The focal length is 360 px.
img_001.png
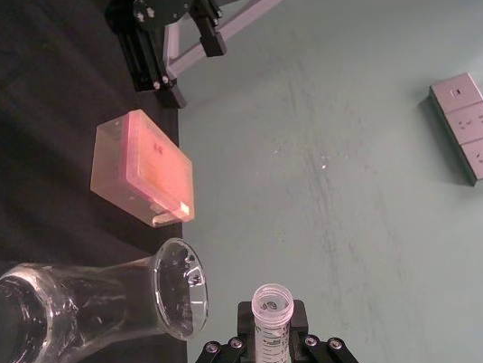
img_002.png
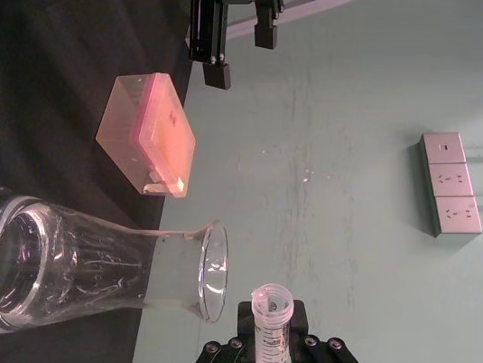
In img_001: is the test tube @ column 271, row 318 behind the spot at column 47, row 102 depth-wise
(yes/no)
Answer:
no
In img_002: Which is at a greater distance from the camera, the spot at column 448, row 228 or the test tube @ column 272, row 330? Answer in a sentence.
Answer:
The spot at column 448, row 228 is further away.
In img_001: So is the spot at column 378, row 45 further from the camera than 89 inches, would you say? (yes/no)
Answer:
no
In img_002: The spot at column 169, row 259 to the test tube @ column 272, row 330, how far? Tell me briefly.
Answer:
Estimated: 2.0 inches.
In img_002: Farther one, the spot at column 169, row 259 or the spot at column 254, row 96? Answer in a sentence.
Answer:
The spot at column 254, row 96 is further away.
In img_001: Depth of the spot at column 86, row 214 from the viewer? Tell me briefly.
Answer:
About 13.1 inches.
